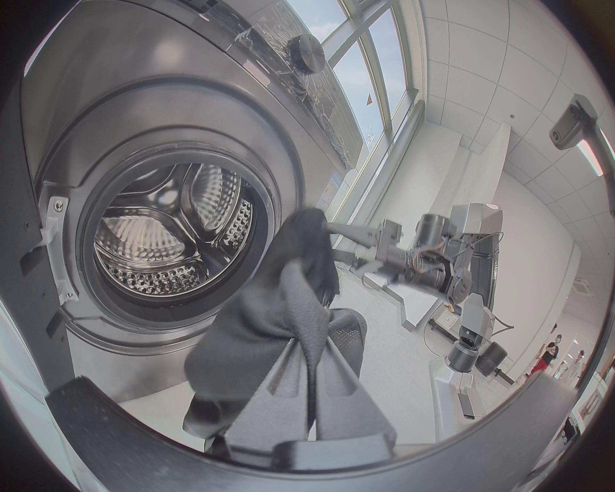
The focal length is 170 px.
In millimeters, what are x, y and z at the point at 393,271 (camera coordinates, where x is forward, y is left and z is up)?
(218, -122, -36)

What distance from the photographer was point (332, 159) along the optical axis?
331 mm

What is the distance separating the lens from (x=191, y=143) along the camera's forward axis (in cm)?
14.0

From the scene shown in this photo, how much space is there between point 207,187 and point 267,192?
0.316m

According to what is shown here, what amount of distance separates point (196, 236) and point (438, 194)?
2.721 metres

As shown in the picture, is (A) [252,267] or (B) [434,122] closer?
(A) [252,267]

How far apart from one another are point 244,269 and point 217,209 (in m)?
0.291

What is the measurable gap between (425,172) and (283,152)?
2564 mm

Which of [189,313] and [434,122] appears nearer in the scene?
[189,313]

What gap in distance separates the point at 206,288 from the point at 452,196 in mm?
2846

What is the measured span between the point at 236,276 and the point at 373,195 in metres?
2.080

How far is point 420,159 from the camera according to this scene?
193.8cm

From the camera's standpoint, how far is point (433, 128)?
5.905ft

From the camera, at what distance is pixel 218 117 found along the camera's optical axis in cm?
14.3

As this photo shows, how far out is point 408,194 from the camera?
6.730 feet

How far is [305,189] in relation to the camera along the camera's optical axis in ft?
1.065

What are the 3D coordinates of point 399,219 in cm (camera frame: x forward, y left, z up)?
(213.6, -129.5, 36.8)

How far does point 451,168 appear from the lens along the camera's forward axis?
1775 mm

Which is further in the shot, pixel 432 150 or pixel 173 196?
pixel 432 150

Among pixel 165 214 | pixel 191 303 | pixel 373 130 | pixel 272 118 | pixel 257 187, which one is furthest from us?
pixel 373 130

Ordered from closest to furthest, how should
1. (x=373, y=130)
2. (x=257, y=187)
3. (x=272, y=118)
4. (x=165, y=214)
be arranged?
1. (x=272, y=118)
2. (x=257, y=187)
3. (x=165, y=214)
4. (x=373, y=130)

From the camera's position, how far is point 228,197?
1.762 ft

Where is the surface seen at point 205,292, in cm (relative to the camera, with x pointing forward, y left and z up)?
(34.1, 23.6, -10.8)
